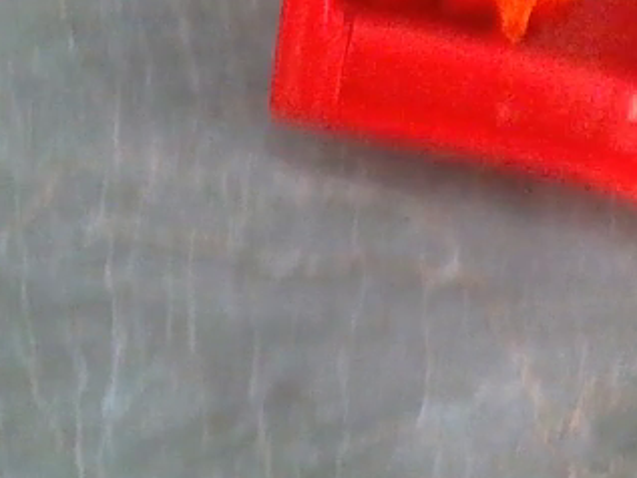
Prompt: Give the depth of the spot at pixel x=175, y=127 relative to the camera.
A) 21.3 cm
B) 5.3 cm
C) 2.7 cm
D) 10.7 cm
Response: A

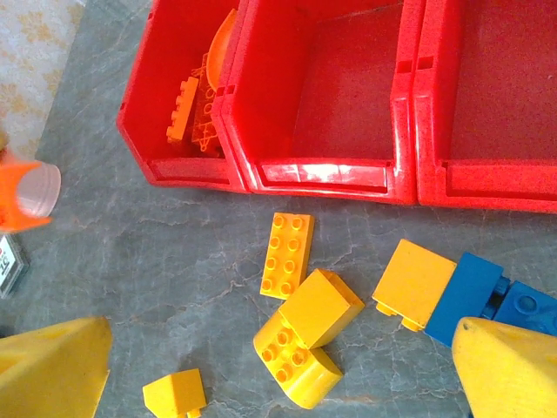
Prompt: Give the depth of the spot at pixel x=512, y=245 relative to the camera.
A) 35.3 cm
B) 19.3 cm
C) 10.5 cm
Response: B

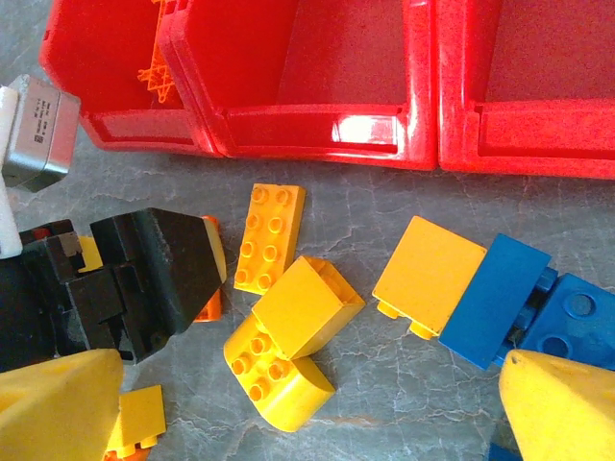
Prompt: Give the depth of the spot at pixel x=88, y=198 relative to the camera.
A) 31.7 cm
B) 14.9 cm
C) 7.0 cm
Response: A

